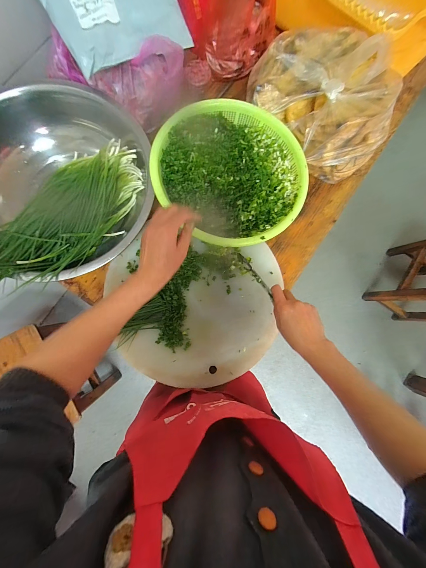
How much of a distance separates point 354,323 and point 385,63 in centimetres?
127.4

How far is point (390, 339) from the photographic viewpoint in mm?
1387

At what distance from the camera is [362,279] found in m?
1.471

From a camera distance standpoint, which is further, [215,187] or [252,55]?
[252,55]

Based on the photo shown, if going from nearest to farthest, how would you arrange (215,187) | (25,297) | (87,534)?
1. (87,534)
2. (215,187)
3. (25,297)

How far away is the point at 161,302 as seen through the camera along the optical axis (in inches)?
19.98

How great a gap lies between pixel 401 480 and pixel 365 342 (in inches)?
51.35

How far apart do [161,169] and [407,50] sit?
59.0cm

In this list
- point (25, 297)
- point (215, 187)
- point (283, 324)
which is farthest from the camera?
point (25, 297)

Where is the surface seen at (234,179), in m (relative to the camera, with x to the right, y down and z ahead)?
(0.045, -0.218, 0.471)

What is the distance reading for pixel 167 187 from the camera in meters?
0.477

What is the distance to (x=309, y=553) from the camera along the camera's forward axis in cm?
15.2

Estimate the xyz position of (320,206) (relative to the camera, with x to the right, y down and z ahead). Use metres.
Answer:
(0.278, -0.201, 0.587)

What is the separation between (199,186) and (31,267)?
0.362 m

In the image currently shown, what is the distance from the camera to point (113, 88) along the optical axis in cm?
46.5

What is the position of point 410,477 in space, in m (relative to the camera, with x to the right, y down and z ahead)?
(0.240, 0.236, 0.277)

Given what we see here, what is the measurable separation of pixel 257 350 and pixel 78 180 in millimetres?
545

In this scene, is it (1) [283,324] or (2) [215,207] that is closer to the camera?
(1) [283,324]

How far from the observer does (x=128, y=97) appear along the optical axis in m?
0.469

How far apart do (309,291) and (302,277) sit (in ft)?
0.371

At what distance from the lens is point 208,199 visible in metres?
0.460

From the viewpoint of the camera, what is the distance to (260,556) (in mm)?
153
